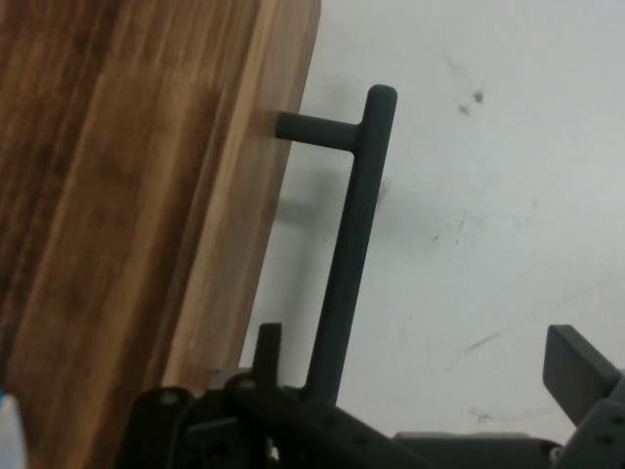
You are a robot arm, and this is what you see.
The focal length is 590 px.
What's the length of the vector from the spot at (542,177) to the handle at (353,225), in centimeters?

About 14.0 cm.

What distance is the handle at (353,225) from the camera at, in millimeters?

About 263 mm.

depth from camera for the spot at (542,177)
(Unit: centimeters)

About 34.0 cm.

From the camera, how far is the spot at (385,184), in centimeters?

About 34.7 cm.

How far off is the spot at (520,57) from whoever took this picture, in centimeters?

About 35.6 cm.

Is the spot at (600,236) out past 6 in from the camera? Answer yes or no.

Yes.

